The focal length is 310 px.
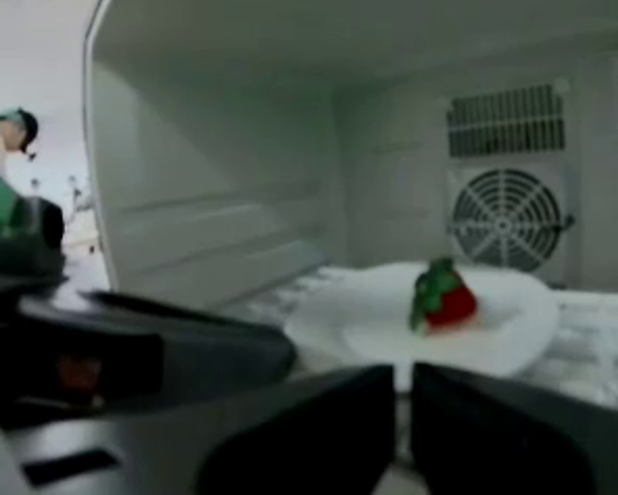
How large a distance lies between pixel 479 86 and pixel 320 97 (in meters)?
0.15

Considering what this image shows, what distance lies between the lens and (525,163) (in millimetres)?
175

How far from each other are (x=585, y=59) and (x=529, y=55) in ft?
0.13

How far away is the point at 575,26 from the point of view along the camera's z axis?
0.381ft

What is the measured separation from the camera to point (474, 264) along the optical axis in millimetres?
217

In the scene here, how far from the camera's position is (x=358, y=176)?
293 millimetres

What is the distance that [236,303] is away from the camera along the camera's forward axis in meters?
0.26

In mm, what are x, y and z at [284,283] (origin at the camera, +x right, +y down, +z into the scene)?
(-22, 32, 288)

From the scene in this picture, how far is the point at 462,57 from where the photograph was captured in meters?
0.18

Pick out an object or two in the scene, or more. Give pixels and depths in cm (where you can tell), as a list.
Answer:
- plate [510, 314]
- far-wall fan [510, 218]: 18.7 cm

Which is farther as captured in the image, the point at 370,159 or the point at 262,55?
the point at 370,159

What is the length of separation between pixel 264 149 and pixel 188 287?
0.398 ft

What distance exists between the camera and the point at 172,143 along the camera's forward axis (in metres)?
0.21

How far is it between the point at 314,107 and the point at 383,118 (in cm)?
6.8

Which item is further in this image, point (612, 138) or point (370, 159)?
point (370, 159)

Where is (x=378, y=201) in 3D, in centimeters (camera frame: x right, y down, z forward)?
(6.3, -4.2, 28.3)

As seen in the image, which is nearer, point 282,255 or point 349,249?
point 282,255

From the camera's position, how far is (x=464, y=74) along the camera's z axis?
0.627 ft
